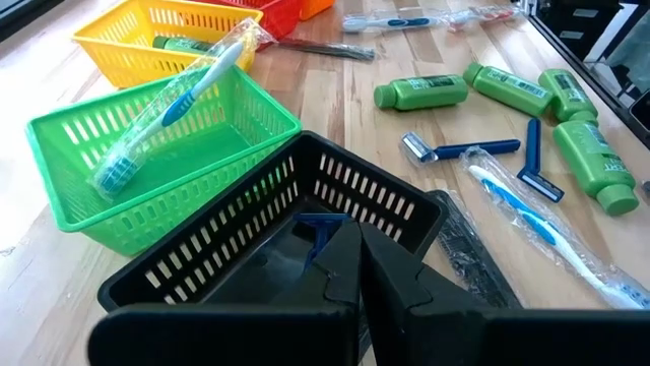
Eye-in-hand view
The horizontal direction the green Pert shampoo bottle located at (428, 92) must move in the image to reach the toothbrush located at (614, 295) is right.
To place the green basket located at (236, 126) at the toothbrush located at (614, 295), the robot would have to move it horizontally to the right in the image.
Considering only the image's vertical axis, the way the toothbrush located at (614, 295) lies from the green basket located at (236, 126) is down.
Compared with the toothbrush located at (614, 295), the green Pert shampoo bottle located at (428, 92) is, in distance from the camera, farther.
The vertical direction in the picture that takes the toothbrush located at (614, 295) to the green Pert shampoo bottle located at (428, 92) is up.
